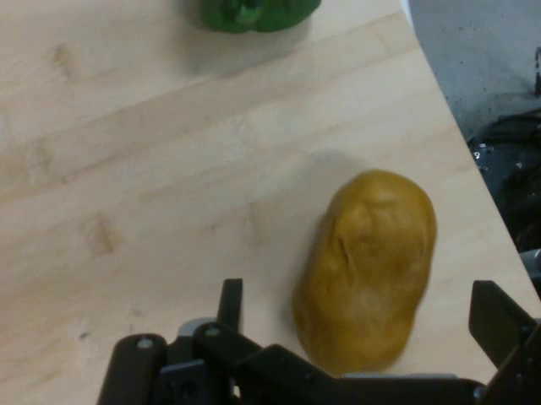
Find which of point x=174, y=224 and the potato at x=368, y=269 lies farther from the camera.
point x=174, y=224
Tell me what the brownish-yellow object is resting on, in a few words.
A light wooden surface
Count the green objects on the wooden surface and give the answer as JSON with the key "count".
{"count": 1}
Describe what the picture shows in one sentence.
A brownish-yellow, potato-like object sits on a light wooden surface near a black gripper, with part of a green object at the top edge.
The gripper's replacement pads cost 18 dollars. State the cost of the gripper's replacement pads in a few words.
18 dollars
